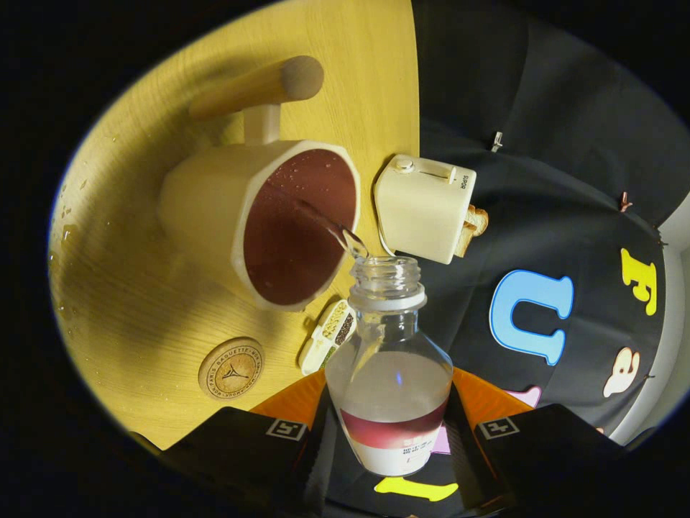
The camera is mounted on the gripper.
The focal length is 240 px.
i need the depth for point (392, 339)
A) 0.093 m
B) 0.058 m
Answer: A
Which of the two, point (259, 370) or point (396, 242), is further from the camera?
A) point (396, 242)
B) point (259, 370)
Answer: A
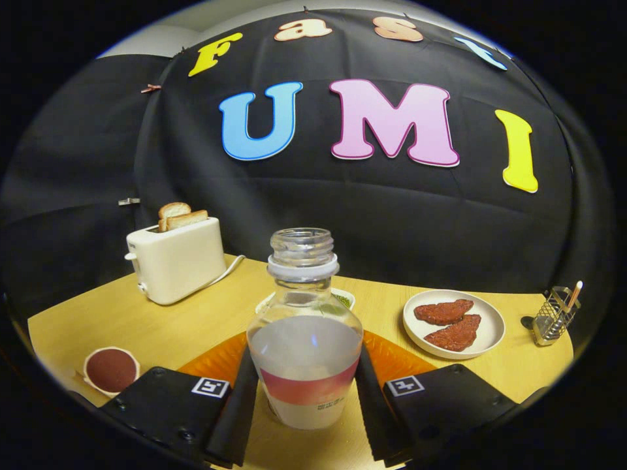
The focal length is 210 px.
i need the depth for point (219, 239)
A) 0.474 m
B) 0.959 m
Answer: A
Which of the two, point (370, 318) or point (343, 136), is further from the camera?
A) point (343, 136)
B) point (370, 318)
Answer: A
